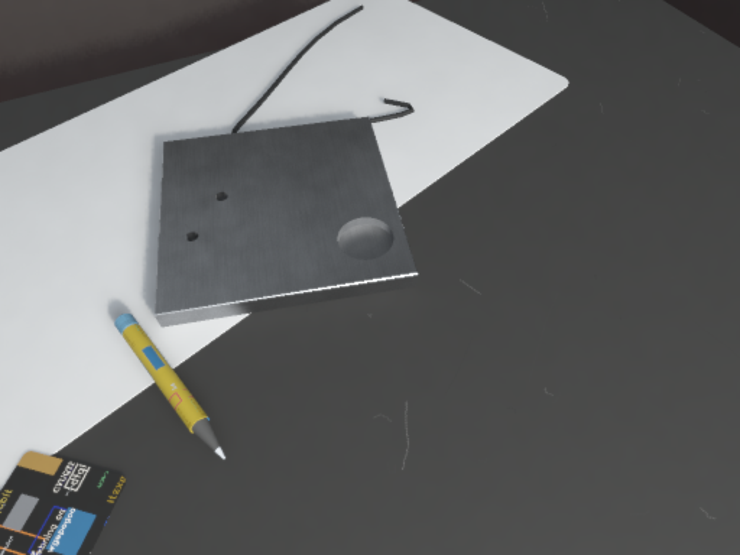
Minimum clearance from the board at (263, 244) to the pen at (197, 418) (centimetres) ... 0.8
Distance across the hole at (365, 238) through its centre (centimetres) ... 3.4
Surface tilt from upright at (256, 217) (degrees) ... 90
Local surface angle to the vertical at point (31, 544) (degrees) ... 90
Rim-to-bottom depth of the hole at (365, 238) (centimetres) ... 0.6
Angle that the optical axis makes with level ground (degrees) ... 53
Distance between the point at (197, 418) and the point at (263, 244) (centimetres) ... 10.9
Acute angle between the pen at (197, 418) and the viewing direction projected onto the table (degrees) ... 41
